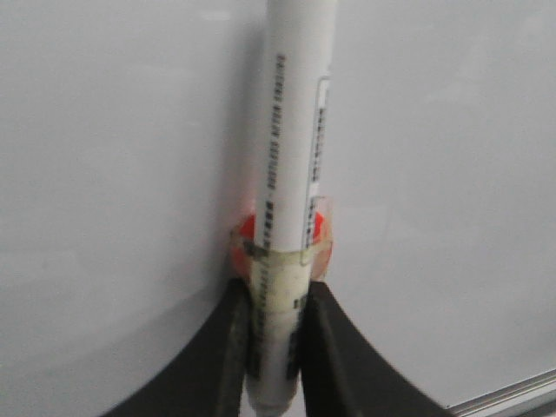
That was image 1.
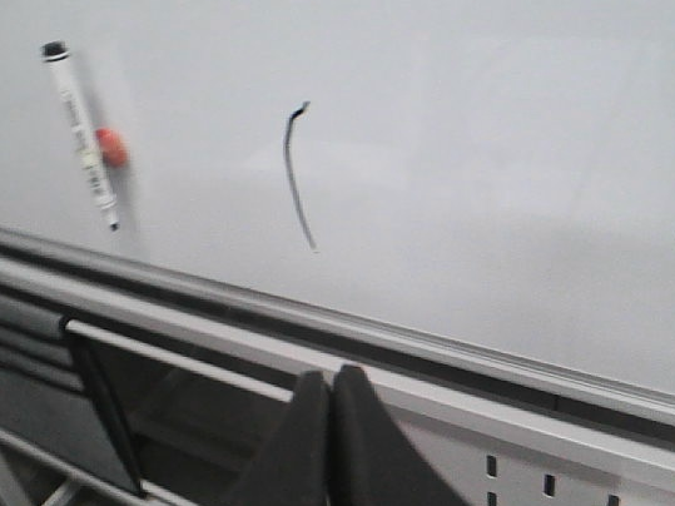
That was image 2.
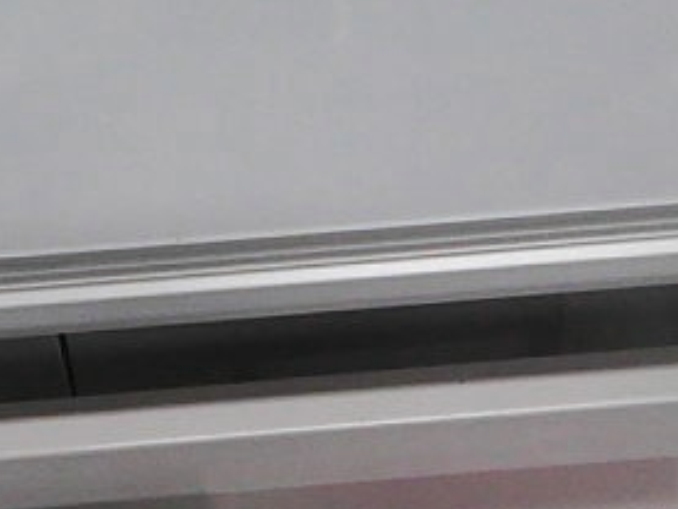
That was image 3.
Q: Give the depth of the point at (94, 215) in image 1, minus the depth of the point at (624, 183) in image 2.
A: -0.161 m
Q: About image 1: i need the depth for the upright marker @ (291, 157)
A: ~0.089 m
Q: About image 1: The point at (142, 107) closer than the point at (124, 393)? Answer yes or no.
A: Yes
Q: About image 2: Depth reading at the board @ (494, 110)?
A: ~0.281 m
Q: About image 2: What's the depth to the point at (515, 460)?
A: ~0.417 m
